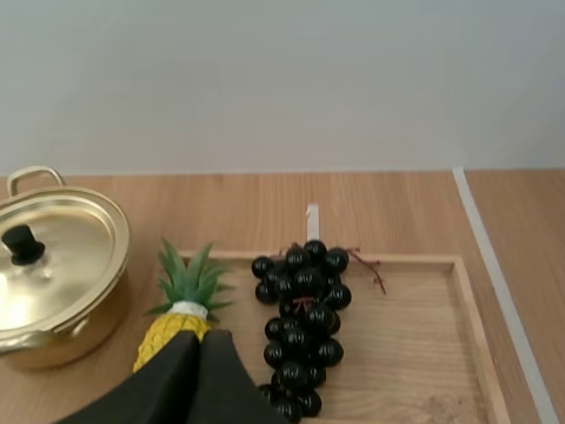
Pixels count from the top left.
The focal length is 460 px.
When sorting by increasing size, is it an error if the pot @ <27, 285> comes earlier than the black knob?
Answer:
Yes
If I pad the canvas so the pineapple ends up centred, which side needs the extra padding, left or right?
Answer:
Left
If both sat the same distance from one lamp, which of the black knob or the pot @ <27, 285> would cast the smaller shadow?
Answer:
The black knob
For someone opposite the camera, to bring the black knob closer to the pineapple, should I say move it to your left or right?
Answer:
Left
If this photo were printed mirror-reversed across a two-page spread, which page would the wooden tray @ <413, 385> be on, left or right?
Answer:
Left
